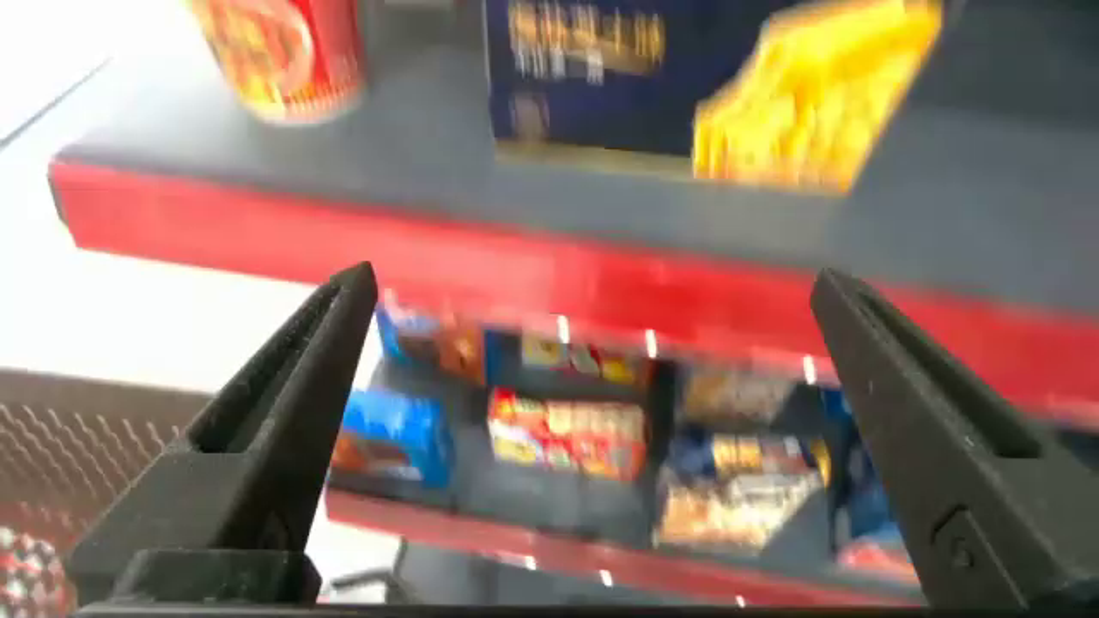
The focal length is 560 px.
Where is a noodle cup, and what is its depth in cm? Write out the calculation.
Position in the image: (282, 50)
Edges: (215, 60), (359, 60)
Apparent size = 359 − 215 = 144 px
True size ≈ 6.2 cm
Distance = focal length × true size / apparent size = 560 × 6.2 / 144 = 24.1 cm
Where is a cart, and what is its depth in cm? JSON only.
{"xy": [42, 498], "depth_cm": 27.9}
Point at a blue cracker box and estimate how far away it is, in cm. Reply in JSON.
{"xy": [689, 78], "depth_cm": 21.8}
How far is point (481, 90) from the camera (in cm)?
28.6
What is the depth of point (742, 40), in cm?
20.4
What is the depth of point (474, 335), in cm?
58.2
